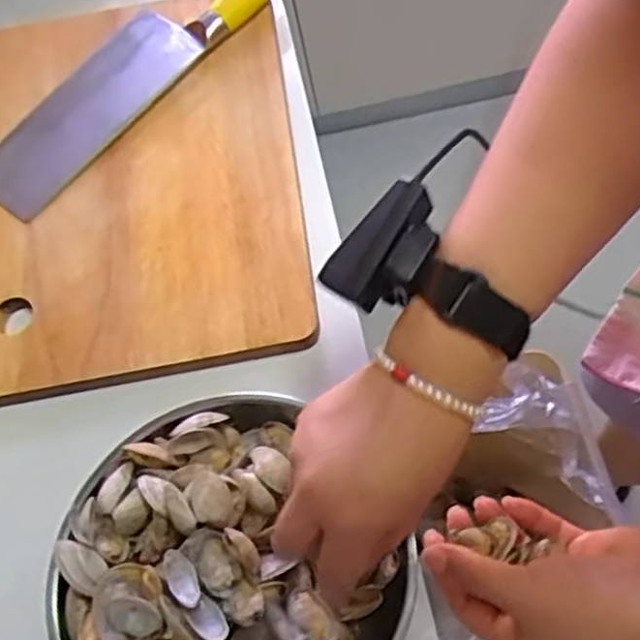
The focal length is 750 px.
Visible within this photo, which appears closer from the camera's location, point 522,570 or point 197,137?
point 522,570

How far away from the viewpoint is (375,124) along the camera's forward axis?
173.0cm

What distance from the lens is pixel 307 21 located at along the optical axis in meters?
1.30

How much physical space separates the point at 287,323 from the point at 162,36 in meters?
0.30

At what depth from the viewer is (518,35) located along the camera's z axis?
1545mm

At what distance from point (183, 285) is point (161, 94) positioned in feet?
0.60

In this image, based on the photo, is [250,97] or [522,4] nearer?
[250,97]

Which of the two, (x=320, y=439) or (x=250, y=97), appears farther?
(x=250, y=97)

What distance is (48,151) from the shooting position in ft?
2.07

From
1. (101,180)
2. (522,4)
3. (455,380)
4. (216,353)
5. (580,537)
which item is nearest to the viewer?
(455,380)

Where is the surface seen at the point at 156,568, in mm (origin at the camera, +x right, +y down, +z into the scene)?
(-90, 139, 421)

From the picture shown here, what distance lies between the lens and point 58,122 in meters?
0.64

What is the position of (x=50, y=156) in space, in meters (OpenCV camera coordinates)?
(-0.214, -0.131, 0.631)

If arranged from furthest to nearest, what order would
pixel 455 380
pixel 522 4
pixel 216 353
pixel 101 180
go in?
pixel 522 4, pixel 101 180, pixel 216 353, pixel 455 380

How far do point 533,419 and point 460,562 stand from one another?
222 millimetres

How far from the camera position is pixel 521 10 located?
58.75 inches

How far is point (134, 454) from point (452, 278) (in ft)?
0.75

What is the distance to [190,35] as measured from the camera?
649mm

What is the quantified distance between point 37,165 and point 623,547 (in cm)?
52.1

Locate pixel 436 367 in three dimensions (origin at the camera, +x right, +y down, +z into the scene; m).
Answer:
(0.058, 0.024, 0.364)

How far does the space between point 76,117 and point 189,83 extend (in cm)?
9.5

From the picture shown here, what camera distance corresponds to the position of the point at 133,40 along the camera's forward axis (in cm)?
66.6

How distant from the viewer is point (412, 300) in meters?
0.38
